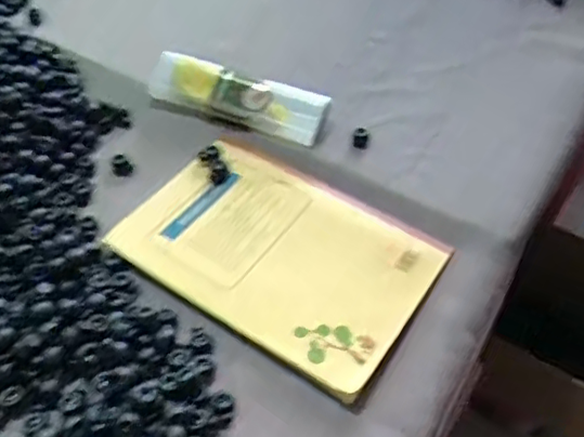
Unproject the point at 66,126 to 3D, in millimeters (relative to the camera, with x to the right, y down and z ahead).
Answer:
(-181, -74, 517)

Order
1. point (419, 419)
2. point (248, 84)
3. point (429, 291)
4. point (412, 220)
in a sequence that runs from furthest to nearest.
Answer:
point (248, 84), point (412, 220), point (429, 291), point (419, 419)

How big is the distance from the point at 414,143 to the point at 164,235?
214mm

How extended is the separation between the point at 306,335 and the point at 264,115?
20.1 centimetres

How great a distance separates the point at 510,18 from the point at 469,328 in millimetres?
407

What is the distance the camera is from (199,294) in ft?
1.45

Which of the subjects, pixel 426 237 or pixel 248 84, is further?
pixel 248 84

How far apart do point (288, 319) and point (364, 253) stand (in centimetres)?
7.7

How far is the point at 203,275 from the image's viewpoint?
0.45 metres

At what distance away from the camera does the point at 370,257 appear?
0.46 m

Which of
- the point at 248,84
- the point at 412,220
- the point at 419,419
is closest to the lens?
the point at 419,419

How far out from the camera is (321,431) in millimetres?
389

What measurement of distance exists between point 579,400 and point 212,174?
61.3 centimetres

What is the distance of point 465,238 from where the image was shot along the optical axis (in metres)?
0.46

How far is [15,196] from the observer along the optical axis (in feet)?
1.54

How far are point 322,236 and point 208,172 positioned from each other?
10.4cm

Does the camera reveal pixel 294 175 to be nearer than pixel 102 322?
No

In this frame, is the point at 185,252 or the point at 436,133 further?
the point at 436,133

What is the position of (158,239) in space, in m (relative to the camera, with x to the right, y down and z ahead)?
(-0.095, 0.015, 0.461)

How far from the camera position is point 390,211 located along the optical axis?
1.622ft

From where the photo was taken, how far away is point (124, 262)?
17.69 inches

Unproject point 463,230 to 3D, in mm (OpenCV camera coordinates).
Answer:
(120, 9, 462)

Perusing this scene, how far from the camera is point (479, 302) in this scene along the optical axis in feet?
1.43
